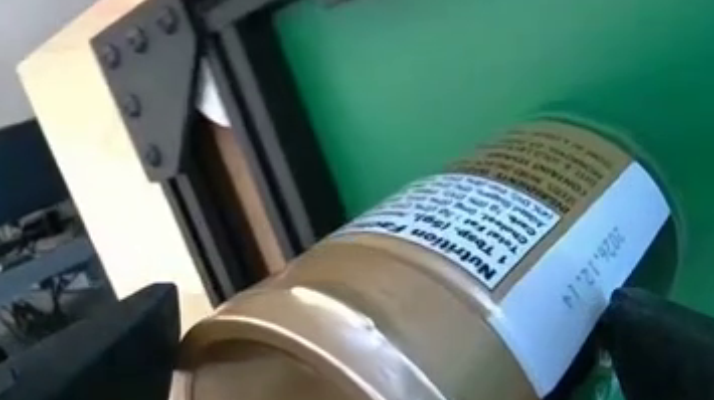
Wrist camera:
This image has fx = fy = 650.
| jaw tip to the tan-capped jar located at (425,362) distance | 2.4 centimeters |
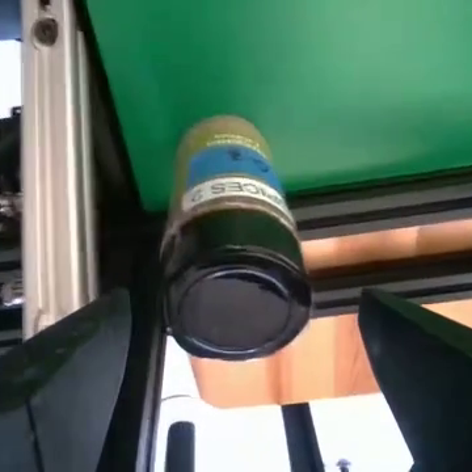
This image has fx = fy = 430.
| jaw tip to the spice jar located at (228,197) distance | 4.1 centimeters |
